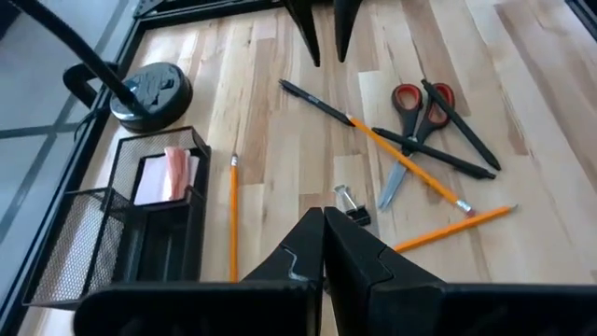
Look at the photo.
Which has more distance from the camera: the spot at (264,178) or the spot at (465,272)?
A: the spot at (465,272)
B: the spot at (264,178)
B: the spot at (264,178)
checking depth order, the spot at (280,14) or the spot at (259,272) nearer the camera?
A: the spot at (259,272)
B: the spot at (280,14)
A: the spot at (259,272)
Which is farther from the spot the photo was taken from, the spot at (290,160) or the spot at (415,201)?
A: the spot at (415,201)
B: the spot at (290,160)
B: the spot at (290,160)
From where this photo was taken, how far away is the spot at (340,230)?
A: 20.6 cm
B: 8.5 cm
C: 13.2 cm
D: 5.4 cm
B: 8.5 cm
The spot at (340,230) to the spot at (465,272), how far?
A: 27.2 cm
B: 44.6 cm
A: 27.2 cm
